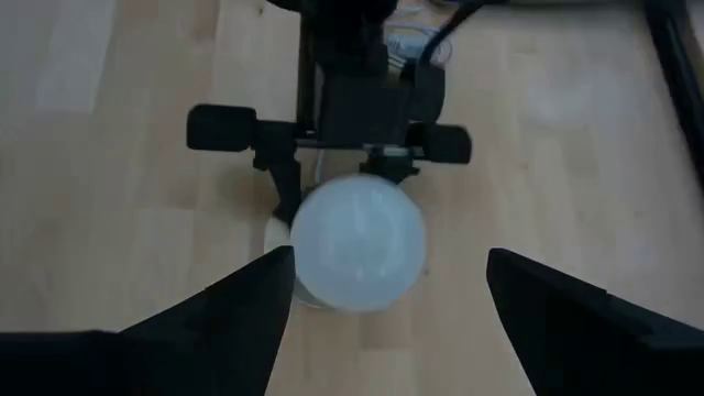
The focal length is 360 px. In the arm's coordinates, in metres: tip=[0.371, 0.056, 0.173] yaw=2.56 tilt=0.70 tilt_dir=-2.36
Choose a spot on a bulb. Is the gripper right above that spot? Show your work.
Bulb: at (358, 244)
Where the gripper would land: (327, 296)
Offset right in the image ≈ -0.002 m
Offset up in the image ≈ 0.013 m
Image right, in the arm's axes = (cos(yaw), sin(yaw)) = (cos(2.56), sin(2.56)) = (-0.836, 0.549)
Image up, in the arm's axes = (-sin(yaw), cos(yaw)) = (-0.549, -0.836)
Move = offset right × image right + offset up × image up = -0.002 × (-0.836, 0.549) + 0.013 × (-0.549, -0.836) = (-0.005, -0.012) m
Target = tip + move = (0.371, 0.056) + (-0.005, -0.012) = (0.366, 0.044) m
Length of the move = √((-0.005)² + (-0.012)²) = 0.013 m
Lined up (within 0.02 m)? 0.013 < 0.02, so yes
